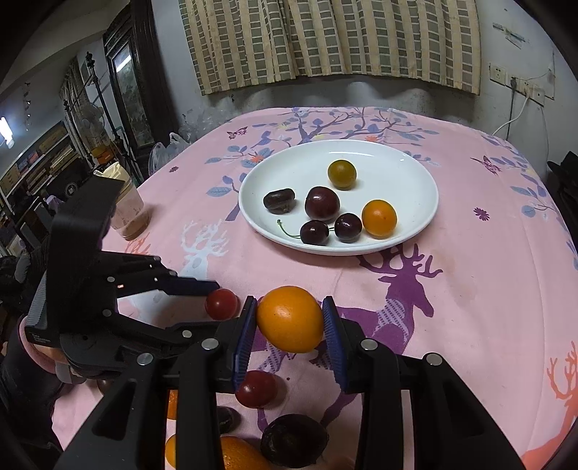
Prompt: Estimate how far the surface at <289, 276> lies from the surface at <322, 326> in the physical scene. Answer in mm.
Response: ~107 mm

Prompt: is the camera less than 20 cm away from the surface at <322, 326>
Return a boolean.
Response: true

